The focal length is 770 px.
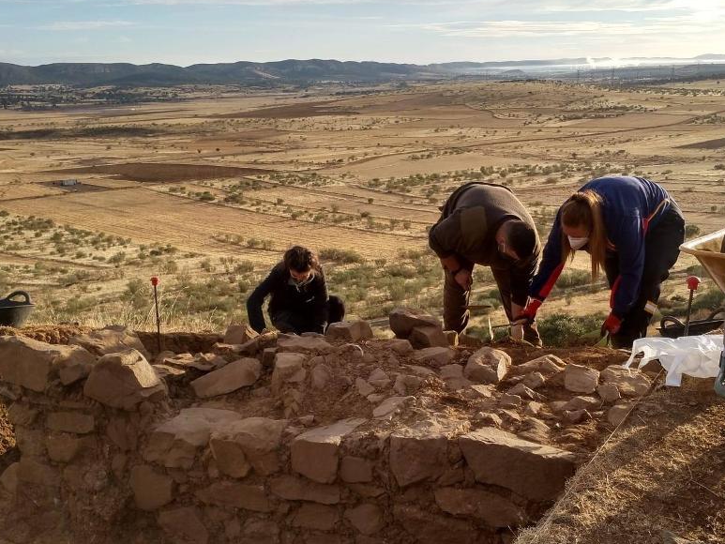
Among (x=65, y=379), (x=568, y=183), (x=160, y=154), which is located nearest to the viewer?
(x=65, y=379)

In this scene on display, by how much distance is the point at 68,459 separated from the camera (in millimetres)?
5261

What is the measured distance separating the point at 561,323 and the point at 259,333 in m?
6.02

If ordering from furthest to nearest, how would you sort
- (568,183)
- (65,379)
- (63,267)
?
(568,183)
(63,267)
(65,379)

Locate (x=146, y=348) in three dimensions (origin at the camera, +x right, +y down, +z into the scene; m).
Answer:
(-1.86, 0.66, 6.75)

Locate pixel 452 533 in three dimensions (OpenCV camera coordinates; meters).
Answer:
(0.49, 1.43, 4.19)

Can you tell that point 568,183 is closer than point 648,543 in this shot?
No

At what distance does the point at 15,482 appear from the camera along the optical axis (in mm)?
5487

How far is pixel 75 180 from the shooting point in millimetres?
40596

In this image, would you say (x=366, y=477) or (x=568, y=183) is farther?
(x=568, y=183)

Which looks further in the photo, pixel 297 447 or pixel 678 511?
pixel 297 447

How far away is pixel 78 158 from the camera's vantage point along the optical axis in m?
52.9

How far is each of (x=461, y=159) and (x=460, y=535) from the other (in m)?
42.6

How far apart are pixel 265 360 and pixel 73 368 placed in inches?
51.5

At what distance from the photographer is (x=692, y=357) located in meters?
4.40

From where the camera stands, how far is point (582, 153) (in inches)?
1804

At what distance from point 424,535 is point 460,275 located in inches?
95.0

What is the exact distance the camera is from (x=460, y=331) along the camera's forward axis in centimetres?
681

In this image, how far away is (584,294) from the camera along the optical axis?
1489cm

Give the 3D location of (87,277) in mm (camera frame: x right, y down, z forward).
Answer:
(-6752, 134, 19275)

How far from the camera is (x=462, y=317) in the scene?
6.78 meters

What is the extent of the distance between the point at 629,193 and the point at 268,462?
113 inches

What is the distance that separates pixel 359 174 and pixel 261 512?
36946 mm
